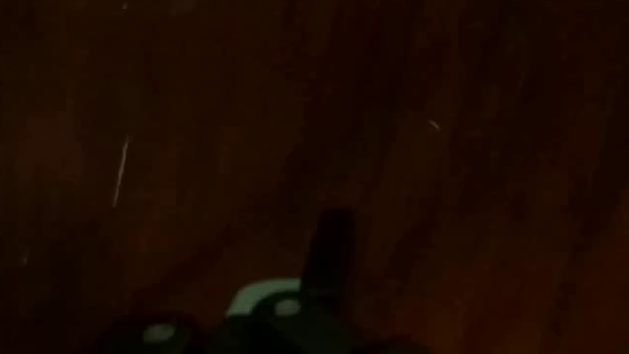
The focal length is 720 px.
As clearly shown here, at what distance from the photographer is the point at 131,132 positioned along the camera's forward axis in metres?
0.366

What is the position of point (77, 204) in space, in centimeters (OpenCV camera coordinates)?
(-11.5, 1.3, 37.6)

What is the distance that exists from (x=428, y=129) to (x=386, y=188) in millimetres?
38

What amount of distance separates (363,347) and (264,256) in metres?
0.286

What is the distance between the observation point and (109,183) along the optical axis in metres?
0.373

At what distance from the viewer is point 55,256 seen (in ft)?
1.256

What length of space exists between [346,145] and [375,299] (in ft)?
0.285

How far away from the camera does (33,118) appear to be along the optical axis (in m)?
0.364

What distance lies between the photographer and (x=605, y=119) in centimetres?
36.2

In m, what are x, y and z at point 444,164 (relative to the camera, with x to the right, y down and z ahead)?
(0.068, -0.007, 0.369)

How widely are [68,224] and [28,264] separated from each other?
0.029 meters

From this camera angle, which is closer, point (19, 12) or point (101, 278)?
point (19, 12)

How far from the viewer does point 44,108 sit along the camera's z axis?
0.363 metres

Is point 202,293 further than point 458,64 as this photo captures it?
Yes

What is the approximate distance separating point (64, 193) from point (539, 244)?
24.5cm

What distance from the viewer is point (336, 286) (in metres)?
0.131

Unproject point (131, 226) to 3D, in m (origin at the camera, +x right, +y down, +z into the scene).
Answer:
(-0.090, 0.024, 0.378)

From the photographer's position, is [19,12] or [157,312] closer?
[19,12]

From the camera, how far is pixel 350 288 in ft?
1.272

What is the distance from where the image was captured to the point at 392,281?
0.387m

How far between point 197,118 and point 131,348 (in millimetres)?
262
